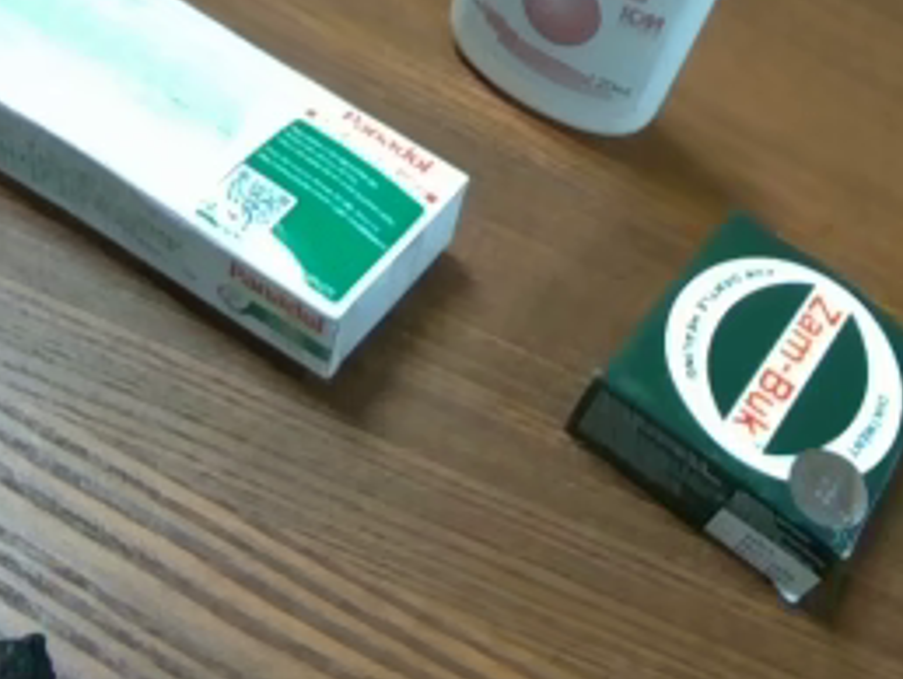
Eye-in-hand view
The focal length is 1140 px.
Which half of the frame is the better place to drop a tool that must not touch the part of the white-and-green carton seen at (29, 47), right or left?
right
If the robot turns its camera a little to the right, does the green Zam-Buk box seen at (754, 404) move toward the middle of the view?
yes
